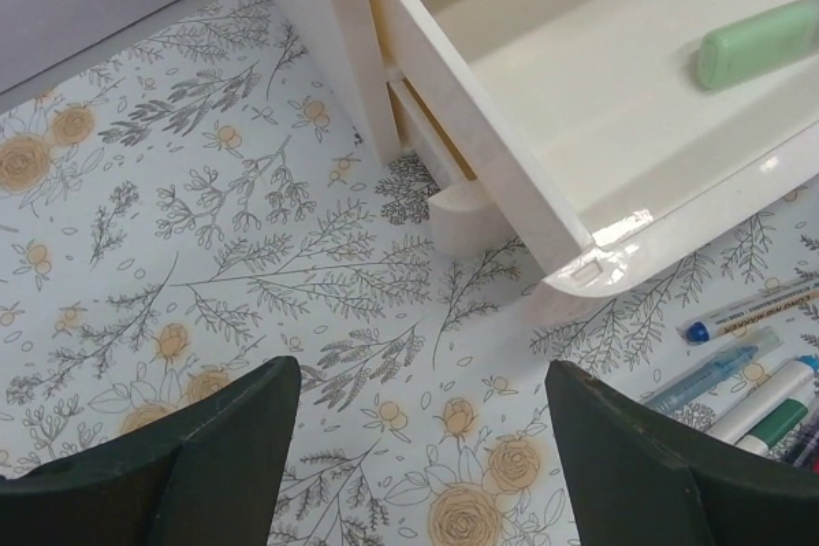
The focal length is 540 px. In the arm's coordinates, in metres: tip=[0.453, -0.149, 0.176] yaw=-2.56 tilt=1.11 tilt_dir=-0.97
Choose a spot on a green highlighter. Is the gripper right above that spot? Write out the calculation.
Green highlighter: at (780, 43)
Spot straight below the gripper: (435, 403)
Error right in the picture: about 0.145 m
Error up in the picture: about 0.142 m
Picture right, in the arm's axes = (cos(yaw), sin(yaw)) = (cos(-2.56), sin(-2.56)) = (-0.836, -0.549)
Picture up, in the arm's axes = (-sin(yaw), cos(yaw)) = (0.549, -0.836)
Move = error right * picture right + error up * picture up = 0.145 * (-0.836, -0.549) + 0.142 * (0.549, -0.836) = (-0.043, -0.198) m
Goal = tip + move = (0.453, -0.149) + (-0.043, -0.198) = (0.410, -0.347) m
Length of the move = sqrt((-0.043)^2 + (-0.198)^2) = 0.203 m
Lined up (within 0.02 m)? 0.203 >= 0.02, so no
